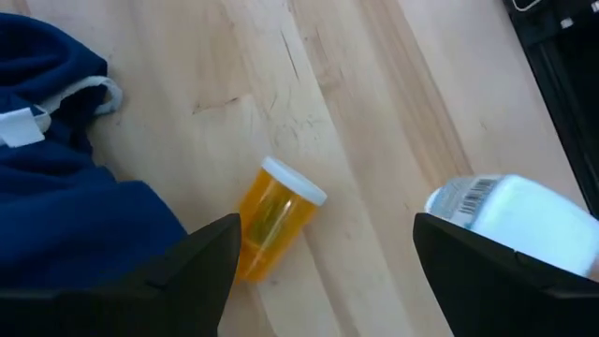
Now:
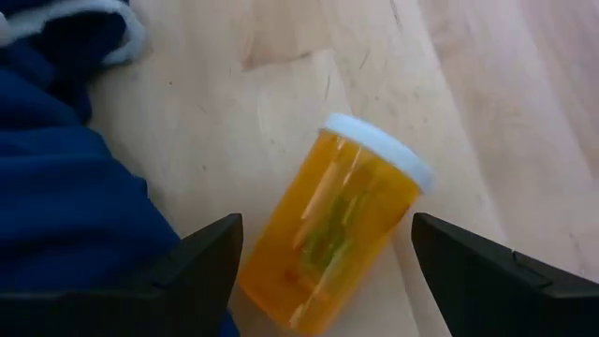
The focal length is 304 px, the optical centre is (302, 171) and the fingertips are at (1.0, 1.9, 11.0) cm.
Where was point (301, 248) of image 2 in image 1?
[249, 231]
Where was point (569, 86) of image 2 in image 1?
[406, 111]
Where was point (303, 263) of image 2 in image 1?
[250, 240]
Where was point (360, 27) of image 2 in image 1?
[270, 77]
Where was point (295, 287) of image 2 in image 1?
[246, 254]
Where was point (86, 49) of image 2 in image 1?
[83, 108]
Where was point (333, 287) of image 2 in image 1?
[268, 255]
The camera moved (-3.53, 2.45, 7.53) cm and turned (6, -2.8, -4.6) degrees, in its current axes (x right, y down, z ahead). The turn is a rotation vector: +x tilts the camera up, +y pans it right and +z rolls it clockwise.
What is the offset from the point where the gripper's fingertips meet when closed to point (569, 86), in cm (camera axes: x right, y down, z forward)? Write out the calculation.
In image 1: (406, 111)
Lens distortion: small
Corrected for the turn = (406, 111) rotated by (-6, 2.8, 4.6) degrees = (425, 152)
Parallax in x = 425 − 569 = -144 px
Pixels from centre = 425 − 302 = 123 px
Depth = (focal length × move right − pixels from centre × move ahead) ÷ parallax = (304 × (-3.53) − 123 × 7.53) ÷ (-144) = (-1073.12 − 926.19) ÷ (-144) = -1999.31 ÷ (-144) = 13.9 cm
Right of the camera ≈ 12.4 cm
Down from the camera ≈ -3.9 cm
Offset = (right, down, depth) − fingertips = (12.4, -3.9, 13.9) − (1.0, 1.9, 11.0) = (11.4, -5.8, 2.9) cm
Between the fingers? no
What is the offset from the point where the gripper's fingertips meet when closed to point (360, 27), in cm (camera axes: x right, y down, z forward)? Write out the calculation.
In image 1: (270, 77)
Lens distortion: small
Corrected for the turn = (270, 77) rotated by (-6, 2.8, 4.6) degrees = (292, 110)
Parallax in y = 110 − 27 = 83 px
Pixels from centre = 110 − 171 = -61 px
Depth = (focal length × move down − pixels from centre × move ahead) ÷ parallax = (304 × 2.45 − (-61) × 7.53) ÷ 83 = (744.8 − (-459.33)) ÷ 83 = 1204.13 ÷ 83 = 14.5 cm
Right of the camera = (x − centre x) × depth ÷ focal length = (360 − 302) × 14.5 ÷ 304 = 2.8 cm
Down from the camera = (y − centre y) × depth ÷ focal length = (27 − 171) × 14.5 ÷ 304 = -6.9 cm
Offset = (right, down, depth) − fingertips = (2.8, -6.9, 14.5) − (1.0, 1.9, 11.0) = (1.8, -8.8, 3.5) cm
Between the fingers? no
